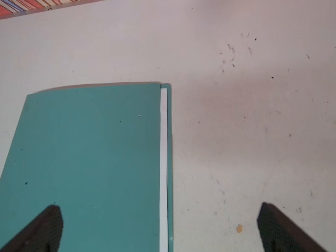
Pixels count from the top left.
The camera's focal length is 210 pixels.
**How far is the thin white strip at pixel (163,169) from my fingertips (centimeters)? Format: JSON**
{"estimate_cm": 17.8}

